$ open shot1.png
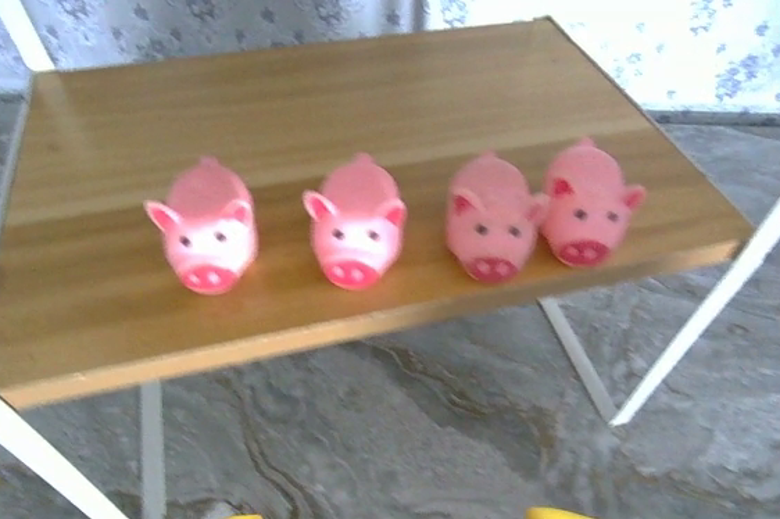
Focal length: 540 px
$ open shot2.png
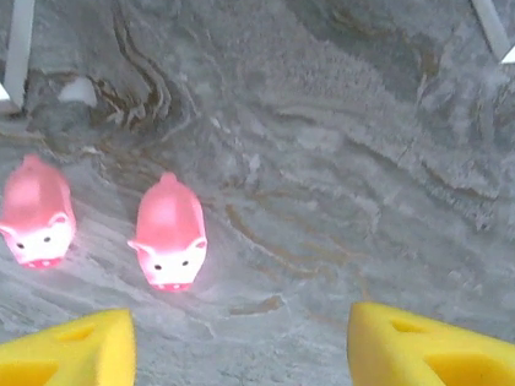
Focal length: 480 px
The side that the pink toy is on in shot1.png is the left.
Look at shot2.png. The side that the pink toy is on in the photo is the left.
